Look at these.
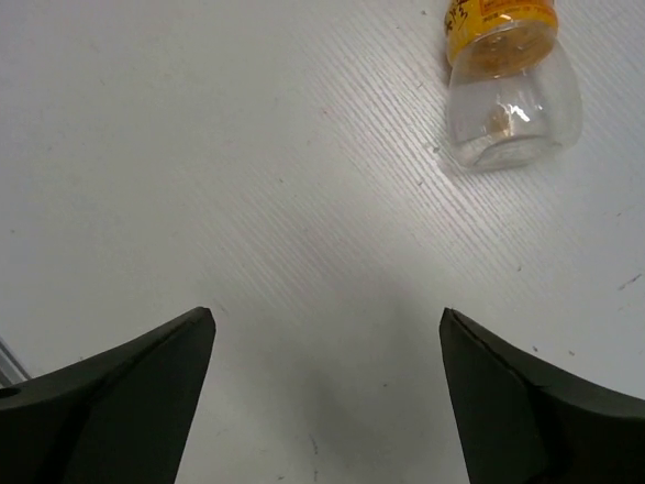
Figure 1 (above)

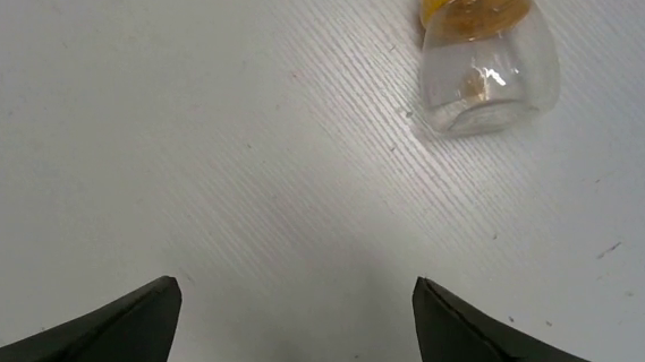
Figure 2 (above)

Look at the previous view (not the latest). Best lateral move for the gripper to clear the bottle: left.
